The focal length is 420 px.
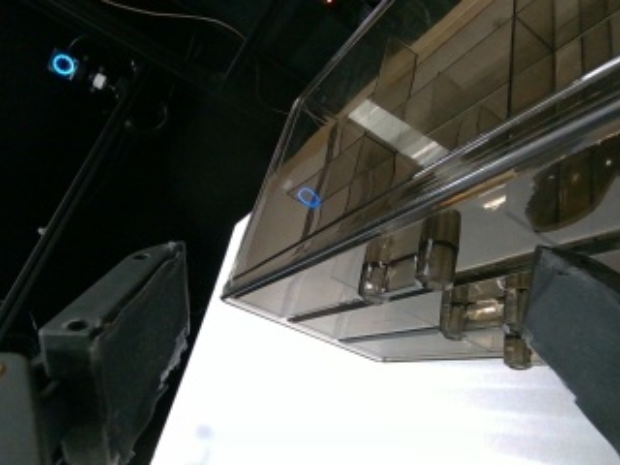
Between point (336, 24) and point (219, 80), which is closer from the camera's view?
point (336, 24)

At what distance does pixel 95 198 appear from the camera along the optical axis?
1.209m

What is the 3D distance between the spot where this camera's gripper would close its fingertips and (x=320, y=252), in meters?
0.019

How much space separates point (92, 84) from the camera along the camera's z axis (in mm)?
1262

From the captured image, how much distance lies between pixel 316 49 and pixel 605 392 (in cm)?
141.5

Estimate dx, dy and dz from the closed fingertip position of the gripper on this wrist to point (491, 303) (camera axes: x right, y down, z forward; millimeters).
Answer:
(46, 13, 16)

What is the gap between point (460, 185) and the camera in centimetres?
8.5

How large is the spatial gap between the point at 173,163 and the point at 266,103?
14.69 inches

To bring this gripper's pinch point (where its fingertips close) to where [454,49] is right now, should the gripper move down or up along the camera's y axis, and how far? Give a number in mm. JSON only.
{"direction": "up", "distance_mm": 93}

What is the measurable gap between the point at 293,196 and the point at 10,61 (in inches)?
51.94

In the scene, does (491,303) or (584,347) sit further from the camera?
(491,303)

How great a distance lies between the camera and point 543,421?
15.4cm

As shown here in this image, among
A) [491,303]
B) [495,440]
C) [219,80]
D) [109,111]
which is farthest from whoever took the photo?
[219,80]

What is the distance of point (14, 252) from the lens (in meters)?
1.100

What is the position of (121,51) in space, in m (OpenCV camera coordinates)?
(-0.571, -0.548, 1.269)

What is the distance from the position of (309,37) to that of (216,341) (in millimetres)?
1071

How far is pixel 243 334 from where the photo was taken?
19.07 inches

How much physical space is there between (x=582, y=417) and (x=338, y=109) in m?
0.184

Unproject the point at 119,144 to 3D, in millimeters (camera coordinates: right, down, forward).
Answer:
(-575, -266, 1268)

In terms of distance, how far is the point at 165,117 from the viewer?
1352 mm

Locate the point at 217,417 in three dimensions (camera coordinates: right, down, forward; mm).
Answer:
(-99, 199, 450)

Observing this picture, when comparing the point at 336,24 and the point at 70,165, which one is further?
the point at 336,24

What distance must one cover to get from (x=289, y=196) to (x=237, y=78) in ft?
4.196

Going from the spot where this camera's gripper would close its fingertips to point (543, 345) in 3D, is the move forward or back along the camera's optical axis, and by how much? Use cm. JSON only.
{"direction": "back", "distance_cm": 2.8}

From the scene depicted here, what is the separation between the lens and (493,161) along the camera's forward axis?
78mm

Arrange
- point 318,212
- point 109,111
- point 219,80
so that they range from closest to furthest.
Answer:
point 318,212 → point 109,111 → point 219,80

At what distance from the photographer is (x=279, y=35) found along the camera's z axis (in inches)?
51.43
